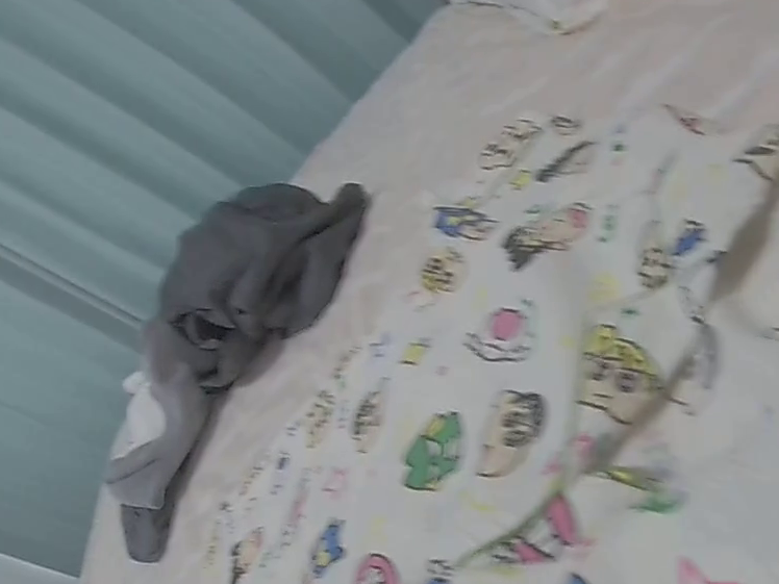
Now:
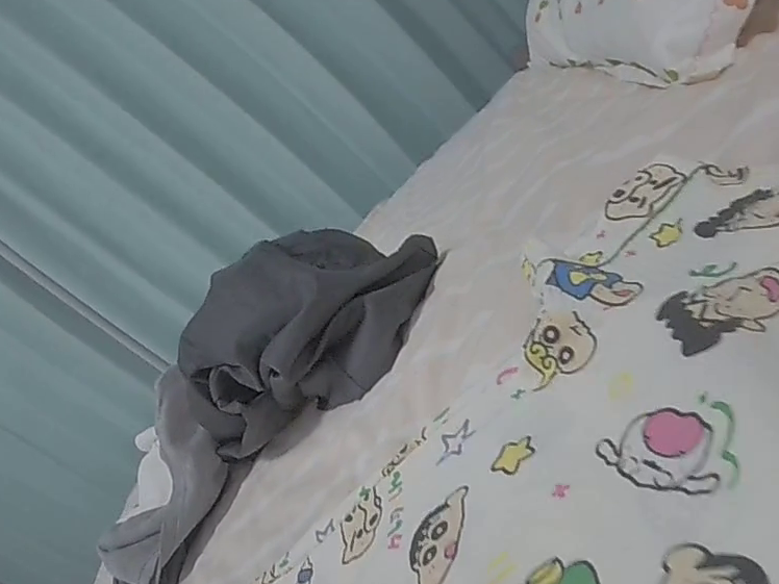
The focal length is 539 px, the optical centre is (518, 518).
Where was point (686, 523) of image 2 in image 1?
[508, 378]
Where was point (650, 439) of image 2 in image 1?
[494, 330]
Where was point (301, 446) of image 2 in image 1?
[269, 370]
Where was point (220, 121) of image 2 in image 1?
[158, 79]
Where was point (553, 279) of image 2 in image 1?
[437, 223]
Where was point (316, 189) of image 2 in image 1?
[260, 134]
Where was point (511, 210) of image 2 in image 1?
[425, 156]
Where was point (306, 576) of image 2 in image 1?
[283, 462]
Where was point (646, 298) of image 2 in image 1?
[497, 232]
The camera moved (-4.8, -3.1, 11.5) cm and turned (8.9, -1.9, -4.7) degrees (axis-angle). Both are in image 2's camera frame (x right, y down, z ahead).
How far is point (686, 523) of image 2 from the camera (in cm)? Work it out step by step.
Same point in image 1: (508, 378)
Lens distortion: small
Without the rotation = (508, 378) rotated by (-8.9, 1.9, 4.7) degrees = (534, 465)
Shift in x = 534 - 686 = -152 px
Pixels from centre = 534 - 518 = 16 px
Depth = (focal length * move right - pixels from centre * move ahead) / shift = (539 * (-4.8) - 16 * 11.5) / (-152) = (-2587.2 - 184) / (-152) = -2771.2 / (-152) = 18.2 cm
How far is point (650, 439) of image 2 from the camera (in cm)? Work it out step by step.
Same point in image 1: (494, 330)
Lens distortion: small
Without the rotation = (494, 330) rotated by (-8.9, 1.9, 4.7) degrees = (524, 419)
Shift in x = 524 - 650 = -126 px
Pixels from centre = 524 - 518 = 6 px
Depth = (focal length * move right - pixels from centre * move ahead) / shift = (539 * (-4.8) - 6 * 11.5) / (-126) = (-2587.2 - 69) / (-126) = -2656.2 / (-126) = 21.1 cm
